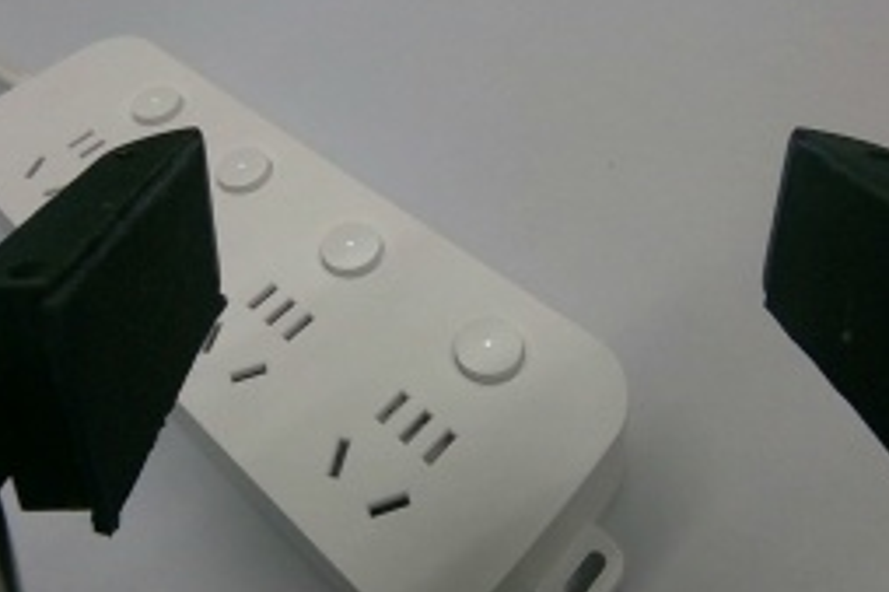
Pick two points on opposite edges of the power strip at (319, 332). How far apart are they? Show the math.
Actual size ≈ 6.9 cm
Edge pixels: (203, 440), (429, 230)
Apparent size = √((429 - 203)² + (440 - 230)²) = 309 px
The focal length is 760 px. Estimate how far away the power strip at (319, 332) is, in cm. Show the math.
Depth = focal length × actual size / apparent size = 760 × 6.9 / 309 = 17.0 cm
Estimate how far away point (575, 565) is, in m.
0.153
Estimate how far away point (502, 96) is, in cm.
26.1
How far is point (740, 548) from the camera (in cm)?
15.8
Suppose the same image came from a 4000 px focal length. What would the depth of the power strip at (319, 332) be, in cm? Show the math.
Depth = focal length × actual size / apparent size = 4000 × 6.9 / 309 = 89.3 cm
